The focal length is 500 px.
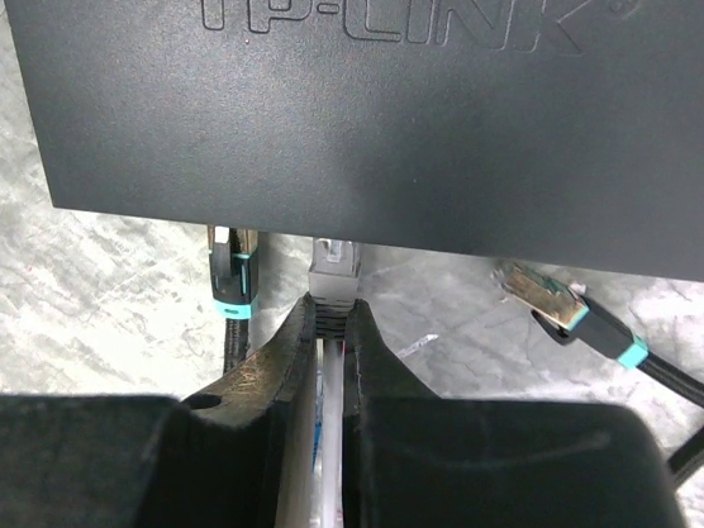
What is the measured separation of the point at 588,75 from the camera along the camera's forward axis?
9.2cm

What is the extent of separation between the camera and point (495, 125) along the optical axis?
0.098 metres

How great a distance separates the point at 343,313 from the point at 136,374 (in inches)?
3.82

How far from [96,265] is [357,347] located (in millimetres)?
105

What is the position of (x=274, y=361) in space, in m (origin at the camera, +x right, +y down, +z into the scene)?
(-0.015, 0.019, 0.096)

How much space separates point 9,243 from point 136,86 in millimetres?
98

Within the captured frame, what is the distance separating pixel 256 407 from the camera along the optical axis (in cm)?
7.2

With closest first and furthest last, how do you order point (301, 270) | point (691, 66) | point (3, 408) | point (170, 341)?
point (3, 408) < point (691, 66) < point (301, 270) < point (170, 341)

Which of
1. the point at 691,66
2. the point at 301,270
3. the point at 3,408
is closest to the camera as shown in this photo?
the point at 3,408

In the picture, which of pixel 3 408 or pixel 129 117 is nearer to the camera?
pixel 3 408

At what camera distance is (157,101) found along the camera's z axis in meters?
0.103

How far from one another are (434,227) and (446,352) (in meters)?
0.061

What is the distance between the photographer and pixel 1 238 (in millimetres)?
164

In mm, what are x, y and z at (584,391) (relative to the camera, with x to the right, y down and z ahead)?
(73, 40, 157)

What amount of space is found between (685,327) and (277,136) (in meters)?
0.125

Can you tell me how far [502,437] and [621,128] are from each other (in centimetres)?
8.4

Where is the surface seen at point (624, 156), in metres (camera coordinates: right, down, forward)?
(0.054, -0.021, 0.097)

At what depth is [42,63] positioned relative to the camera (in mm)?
103

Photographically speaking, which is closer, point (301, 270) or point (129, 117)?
point (129, 117)

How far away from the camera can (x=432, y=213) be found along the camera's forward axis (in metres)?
0.108

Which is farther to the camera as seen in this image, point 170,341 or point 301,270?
point 170,341

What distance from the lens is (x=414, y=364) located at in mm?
162

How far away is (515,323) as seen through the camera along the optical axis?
0.149 m
